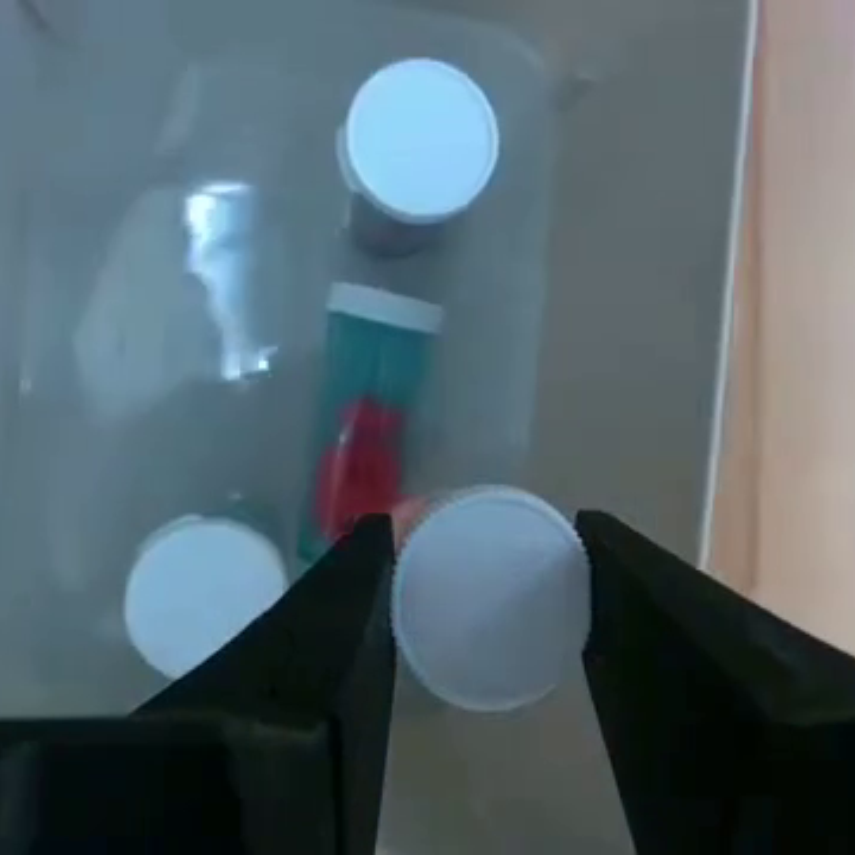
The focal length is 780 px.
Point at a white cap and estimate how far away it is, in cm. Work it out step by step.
Pixel: (490, 580)
Opposite edges: (491, 488), (491, 711)
Size in pixels = 711 - 488 = 223 px
True size: about 2.7 cm
Distance = focal length * true size / size in pixels = 780 * 2.7 / 223 = 9.4 cm
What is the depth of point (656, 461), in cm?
14.3
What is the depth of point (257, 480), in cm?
18.6
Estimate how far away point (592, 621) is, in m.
0.094
